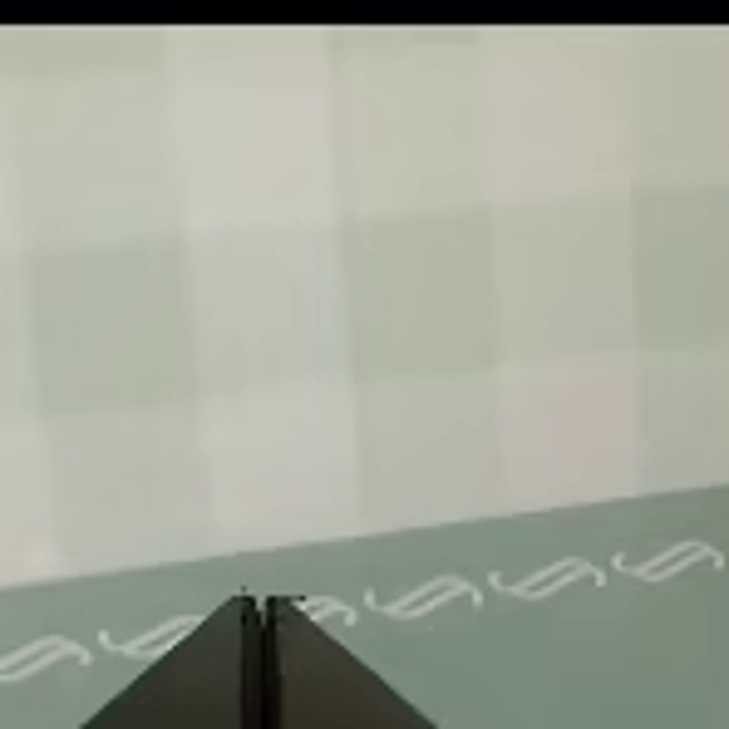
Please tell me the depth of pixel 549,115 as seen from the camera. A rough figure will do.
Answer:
Depth: 0.31 m.
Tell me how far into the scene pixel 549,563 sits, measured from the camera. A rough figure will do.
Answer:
Approximately 0.32 m.
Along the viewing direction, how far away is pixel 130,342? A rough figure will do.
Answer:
Close to 0.29 m.
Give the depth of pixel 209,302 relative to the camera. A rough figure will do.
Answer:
0.30 m from the camera.
